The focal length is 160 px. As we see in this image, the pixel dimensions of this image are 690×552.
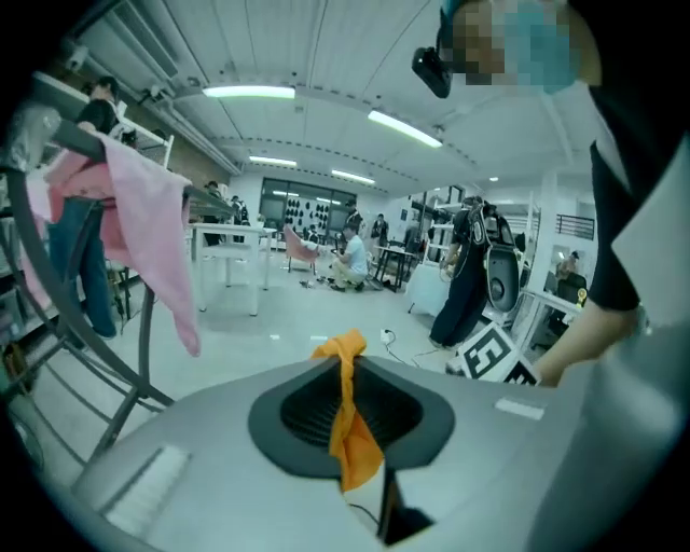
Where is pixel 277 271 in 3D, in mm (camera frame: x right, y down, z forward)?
(-1264, -98, 2966)

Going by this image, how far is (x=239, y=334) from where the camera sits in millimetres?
1085

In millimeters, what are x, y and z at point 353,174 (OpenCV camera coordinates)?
(245, -2820, 4054)

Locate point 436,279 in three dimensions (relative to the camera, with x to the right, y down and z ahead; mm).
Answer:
(1043, 40, 1706)

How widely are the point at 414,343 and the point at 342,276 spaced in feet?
4.85

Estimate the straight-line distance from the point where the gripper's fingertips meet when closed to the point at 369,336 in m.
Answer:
1.41

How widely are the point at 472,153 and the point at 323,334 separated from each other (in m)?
3.86

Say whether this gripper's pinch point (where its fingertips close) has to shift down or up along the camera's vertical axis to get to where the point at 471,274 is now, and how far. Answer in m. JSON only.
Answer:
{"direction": "up", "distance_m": 0.068}

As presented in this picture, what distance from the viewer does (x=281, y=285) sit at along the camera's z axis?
2294 millimetres

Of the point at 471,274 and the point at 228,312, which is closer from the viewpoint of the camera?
the point at 471,274

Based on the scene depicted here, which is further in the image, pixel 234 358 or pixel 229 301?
pixel 229 301

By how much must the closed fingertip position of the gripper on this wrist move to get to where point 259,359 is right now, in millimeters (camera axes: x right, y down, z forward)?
(-552, 482, 801)

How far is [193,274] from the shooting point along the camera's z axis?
1.96m

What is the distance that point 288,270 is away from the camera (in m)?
3.13

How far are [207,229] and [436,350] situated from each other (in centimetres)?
223.1

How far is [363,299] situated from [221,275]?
2.22 m

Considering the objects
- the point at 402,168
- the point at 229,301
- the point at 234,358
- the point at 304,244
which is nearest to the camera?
the point at 234,358

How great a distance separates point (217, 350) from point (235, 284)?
1351mm

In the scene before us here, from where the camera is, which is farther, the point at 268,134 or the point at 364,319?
the point at 268,134

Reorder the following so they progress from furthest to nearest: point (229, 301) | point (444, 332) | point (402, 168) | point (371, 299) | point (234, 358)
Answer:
point (402, 168) > point (371, 299) > point (229, 301) > point (444, 332) > point (234, 358)

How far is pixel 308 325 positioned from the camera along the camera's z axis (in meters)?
1.43

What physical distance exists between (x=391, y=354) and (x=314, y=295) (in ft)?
4.16

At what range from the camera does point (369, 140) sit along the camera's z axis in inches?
108.19

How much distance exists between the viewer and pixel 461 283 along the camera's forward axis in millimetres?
1136

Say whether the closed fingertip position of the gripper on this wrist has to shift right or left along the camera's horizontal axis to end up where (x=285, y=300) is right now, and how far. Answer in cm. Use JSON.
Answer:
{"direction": "left", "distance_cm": 69.8}

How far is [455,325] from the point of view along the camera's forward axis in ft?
4.04

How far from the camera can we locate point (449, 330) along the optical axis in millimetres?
1260
